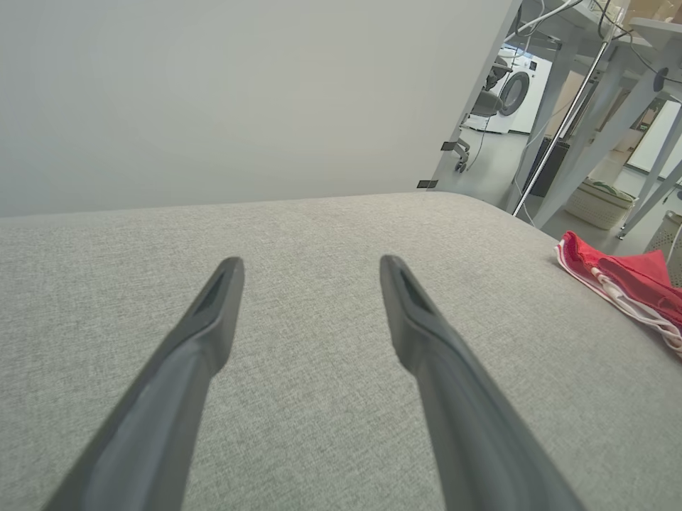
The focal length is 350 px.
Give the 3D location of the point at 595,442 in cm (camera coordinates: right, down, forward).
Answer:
(14.8, 10.9, 21.7)

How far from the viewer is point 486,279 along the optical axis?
339 mm

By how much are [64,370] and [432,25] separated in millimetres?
679

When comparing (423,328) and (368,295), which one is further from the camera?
(368,295)

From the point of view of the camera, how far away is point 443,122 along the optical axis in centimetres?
73.7

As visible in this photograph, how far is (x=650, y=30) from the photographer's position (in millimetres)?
931

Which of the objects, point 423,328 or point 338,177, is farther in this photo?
point 338,177

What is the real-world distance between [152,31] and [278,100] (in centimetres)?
19.1

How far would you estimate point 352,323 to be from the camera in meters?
0.23

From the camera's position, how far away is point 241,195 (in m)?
0.57

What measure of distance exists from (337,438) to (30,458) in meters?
0.12

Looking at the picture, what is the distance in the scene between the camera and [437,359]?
0.241 feet

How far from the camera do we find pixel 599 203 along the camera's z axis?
6.608ft

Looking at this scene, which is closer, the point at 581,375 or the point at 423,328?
the point at 423,328

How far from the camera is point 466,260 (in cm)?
36.0

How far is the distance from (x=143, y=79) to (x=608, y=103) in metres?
1.50

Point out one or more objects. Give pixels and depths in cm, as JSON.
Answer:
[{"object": "jersey", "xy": [655, 297], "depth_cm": 36.8}]

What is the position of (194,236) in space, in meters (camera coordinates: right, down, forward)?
(-0.117, -0.015, 0.266)
